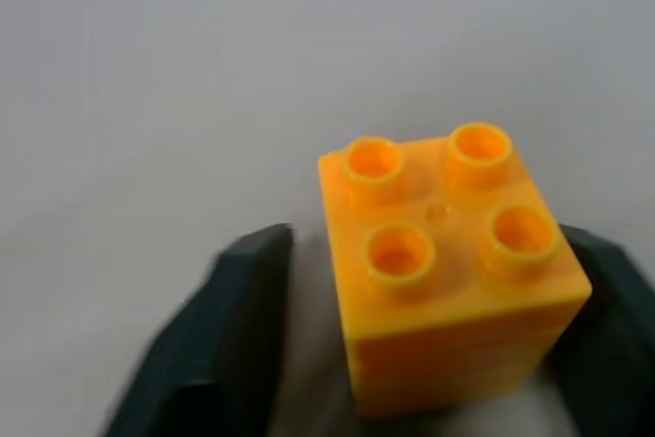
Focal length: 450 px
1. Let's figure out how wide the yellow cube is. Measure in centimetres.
3.5 cm
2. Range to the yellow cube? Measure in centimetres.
6.5 cm
